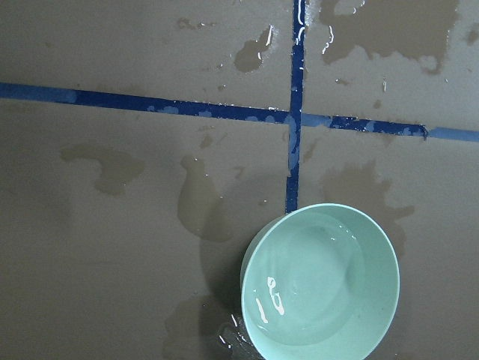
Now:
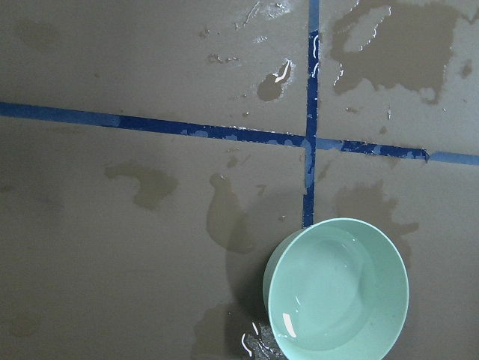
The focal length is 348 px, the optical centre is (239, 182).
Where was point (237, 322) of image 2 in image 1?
[213, 315]
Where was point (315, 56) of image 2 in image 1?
[300, 20]
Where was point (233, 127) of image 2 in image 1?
[207, 102]
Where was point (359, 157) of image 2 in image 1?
[350, 134]
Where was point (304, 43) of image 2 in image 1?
[288, 5]
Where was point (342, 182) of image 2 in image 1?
[330, 163]
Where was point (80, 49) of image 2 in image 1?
[27, 14]
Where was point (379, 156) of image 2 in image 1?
[372, 133]
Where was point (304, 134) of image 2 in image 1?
[288, 109]
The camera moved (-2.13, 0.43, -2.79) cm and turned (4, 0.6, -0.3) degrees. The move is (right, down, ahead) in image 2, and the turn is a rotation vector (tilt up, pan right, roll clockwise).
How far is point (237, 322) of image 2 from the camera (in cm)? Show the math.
Match in image 1: (213, 315)
Lens distortion: small
Corrected for the turn = (213, 315) rotated by (-4, -0.6, 0.3) degrees = (208, 344)
Shift in x = 208 - 237 = -29 px
Pixels from centre = 208 - 239 = -31 px
Depth = (focal length * move right - pixels from centre * move ahead) / shift = (348 * (-2.13) - (-31) * (-2.79)) / (-29) = (-741.24 - 86.49) / (-29) = -827.73 / (-29) = 28.5 cm
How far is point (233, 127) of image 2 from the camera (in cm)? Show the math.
Match in image 1: (207, 102)
Lens distortion: small
Corrected for the turn = (207, 102) rotated by (-4, -0.6, 0.3) degrees = (204, 127)
Shift in x = 204 - 233 = -29 px
Pixels from centre = 204 - 239 = -35 px
Depth = (focal length * move right - pixels from centre * move ahead) / shift = (348 * (-2.13) - (-35) * (-2.79)) / (-29) = (-741.24 - 97.65) / (-29) = -838.89 / (-29) = 28.9 cm
